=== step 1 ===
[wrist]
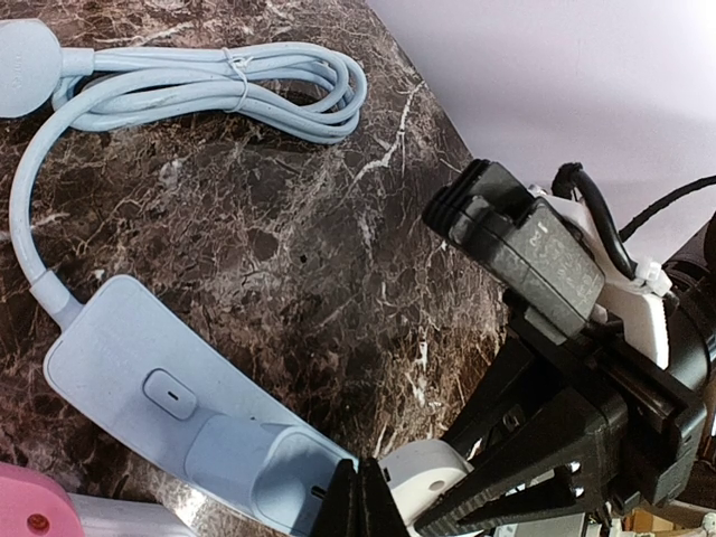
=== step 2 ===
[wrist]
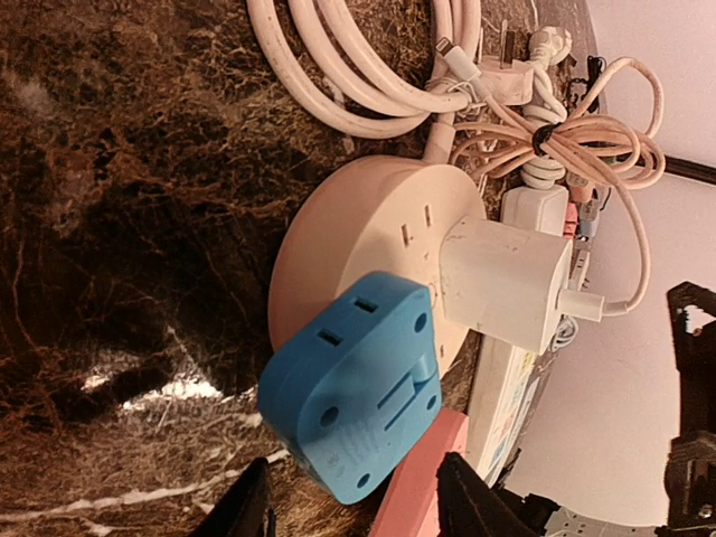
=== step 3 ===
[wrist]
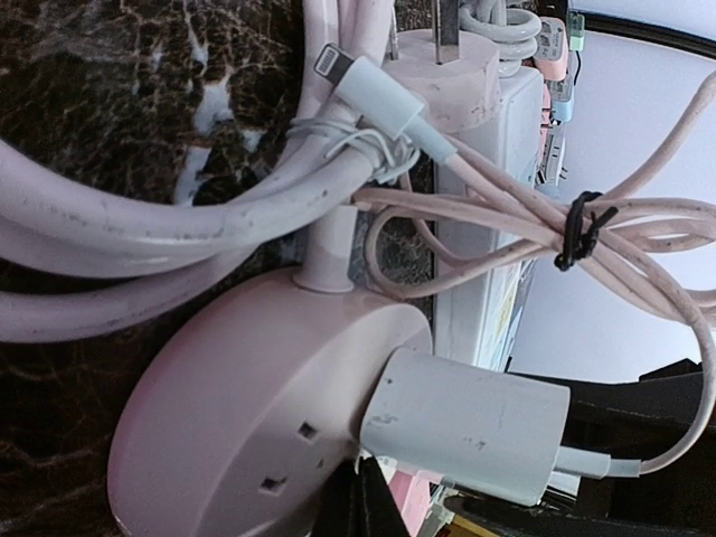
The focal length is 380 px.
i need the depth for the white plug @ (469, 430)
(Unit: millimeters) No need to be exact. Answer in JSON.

{"value_mm": 71}

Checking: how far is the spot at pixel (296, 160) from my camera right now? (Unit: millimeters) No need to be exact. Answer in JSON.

{"value_mm": 67}

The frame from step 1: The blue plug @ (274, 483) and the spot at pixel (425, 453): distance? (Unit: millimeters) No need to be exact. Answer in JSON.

{"value_mm": 64}

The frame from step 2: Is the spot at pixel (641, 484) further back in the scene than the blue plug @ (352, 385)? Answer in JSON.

{"value": true}

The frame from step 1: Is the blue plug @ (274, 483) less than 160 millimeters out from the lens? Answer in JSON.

{"value": true}

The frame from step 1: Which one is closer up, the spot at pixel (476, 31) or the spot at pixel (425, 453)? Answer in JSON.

{"value": "spot at pixel (425, 453)"}

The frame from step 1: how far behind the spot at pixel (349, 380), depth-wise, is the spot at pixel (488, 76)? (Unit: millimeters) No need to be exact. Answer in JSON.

{"value_mm": 200}

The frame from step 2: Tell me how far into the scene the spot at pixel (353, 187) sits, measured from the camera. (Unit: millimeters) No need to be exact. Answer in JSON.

{"value_mm": 111}

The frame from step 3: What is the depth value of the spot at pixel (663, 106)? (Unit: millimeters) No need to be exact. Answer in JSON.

{"value_mm": 509}

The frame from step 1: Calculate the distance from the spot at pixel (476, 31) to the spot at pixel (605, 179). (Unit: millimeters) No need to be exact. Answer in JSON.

{"value_mm": 255}

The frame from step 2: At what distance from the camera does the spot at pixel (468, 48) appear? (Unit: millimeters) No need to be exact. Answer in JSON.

{"value_mm": 134}

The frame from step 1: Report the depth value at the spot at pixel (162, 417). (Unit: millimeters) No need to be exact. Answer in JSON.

{"value_mm": 103}

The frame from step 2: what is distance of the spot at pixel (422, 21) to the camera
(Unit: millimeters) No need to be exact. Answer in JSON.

{"value_mm": 137}

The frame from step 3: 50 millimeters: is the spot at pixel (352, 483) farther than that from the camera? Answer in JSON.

{"value": true}

